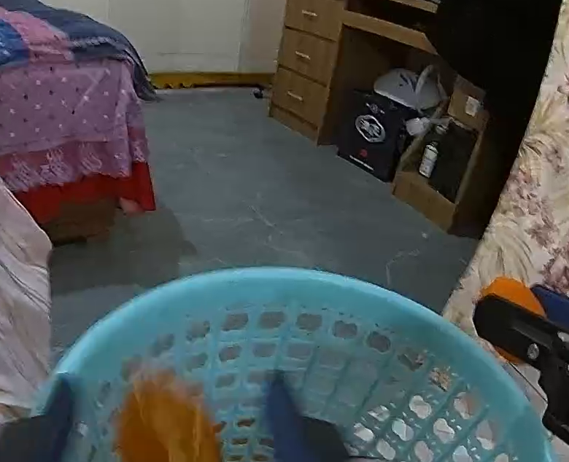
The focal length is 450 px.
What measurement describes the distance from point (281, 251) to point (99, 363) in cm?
104.1

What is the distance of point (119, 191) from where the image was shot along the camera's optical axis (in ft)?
3.083

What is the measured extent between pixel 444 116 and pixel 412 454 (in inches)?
62.26

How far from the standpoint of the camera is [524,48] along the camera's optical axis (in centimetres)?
105.8

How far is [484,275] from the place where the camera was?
2.368ft

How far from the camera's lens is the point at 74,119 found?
2.619 feet

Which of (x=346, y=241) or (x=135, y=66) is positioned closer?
(x=135, y=66)

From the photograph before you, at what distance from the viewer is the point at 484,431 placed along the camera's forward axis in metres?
0.228

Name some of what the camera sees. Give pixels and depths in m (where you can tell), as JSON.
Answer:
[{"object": "blue basket", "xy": [527, 451], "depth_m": 0.197}, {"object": "orange peel", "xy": [169, 451]}]

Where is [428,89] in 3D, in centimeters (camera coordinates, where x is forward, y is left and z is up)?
(169.4, -60.1, 56.4)

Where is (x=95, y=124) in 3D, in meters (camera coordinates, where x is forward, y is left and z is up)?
(0.827, 0.366, 0.219)

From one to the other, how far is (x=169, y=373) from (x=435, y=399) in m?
0.165

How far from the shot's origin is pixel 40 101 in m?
0.741

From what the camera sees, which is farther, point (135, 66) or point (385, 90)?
point (385, 90)

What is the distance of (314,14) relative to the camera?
1.836 metres

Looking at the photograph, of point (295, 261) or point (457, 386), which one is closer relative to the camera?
point (457, 386)

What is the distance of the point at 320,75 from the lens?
190.4 centimetres

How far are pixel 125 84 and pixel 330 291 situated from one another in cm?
73.1
